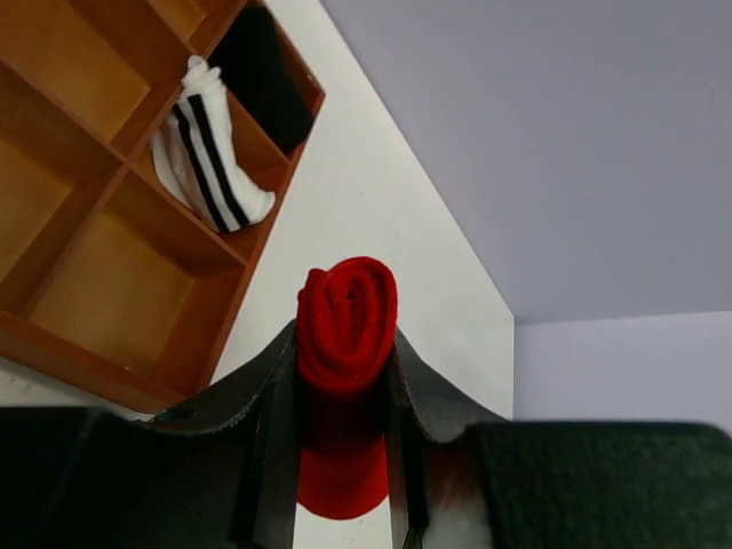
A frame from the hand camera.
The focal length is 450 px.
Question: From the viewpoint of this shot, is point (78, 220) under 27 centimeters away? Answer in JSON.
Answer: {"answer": true}

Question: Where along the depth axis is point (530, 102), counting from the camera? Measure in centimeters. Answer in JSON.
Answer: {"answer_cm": 51.6}

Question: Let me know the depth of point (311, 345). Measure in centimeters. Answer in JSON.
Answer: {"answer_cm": 12.1}

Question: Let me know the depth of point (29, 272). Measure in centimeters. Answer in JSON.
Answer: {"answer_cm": 18.4}

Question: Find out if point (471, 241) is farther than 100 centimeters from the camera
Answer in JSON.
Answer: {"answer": false}

